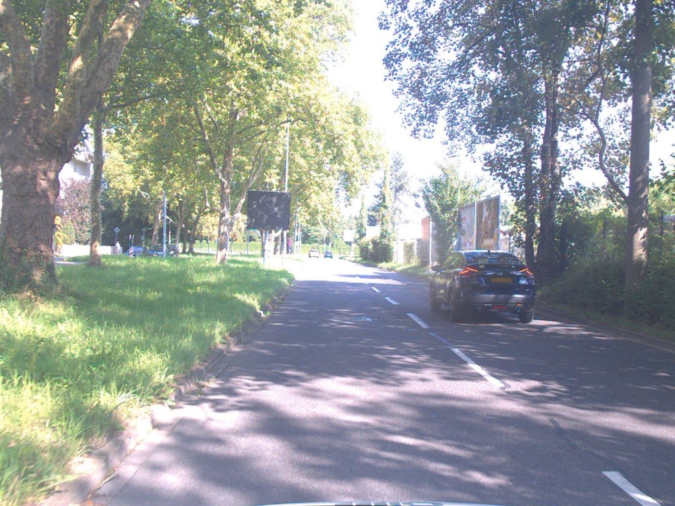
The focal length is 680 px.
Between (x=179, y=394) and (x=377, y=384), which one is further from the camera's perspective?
(x=377, y=384)

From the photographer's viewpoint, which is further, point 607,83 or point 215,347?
point 607,83

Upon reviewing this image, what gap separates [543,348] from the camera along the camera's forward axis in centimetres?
1058

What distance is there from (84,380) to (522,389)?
4428mm

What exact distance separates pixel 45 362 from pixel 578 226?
51.6 ft

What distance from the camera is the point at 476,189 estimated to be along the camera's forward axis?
34644 mm

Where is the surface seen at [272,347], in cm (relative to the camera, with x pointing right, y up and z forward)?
(-100, -139, 1058)

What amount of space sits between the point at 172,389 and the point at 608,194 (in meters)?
15.4

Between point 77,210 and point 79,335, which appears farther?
point 77,210

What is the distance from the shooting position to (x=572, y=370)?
8.58 metres

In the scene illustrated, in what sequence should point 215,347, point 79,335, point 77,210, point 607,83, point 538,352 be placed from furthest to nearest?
point 77,210, point 607,83, point 538,352, point 215,347, point 79,335

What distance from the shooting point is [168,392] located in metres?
6.50

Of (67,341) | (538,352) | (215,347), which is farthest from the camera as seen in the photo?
(538,352)

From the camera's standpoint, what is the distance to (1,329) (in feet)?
27.5

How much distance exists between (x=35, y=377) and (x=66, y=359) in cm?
98

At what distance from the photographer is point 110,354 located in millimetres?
7022

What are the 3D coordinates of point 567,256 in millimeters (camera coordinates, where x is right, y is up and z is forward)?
(6707, -92, 19747)

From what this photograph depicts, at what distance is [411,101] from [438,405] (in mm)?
17186

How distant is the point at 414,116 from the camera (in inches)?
913

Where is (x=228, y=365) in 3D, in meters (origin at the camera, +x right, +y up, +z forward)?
(-1.39, -1.37, 8.75)

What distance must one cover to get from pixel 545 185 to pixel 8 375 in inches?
674

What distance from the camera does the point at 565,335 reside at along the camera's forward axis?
1194cm

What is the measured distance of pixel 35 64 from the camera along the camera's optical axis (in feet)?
40.3
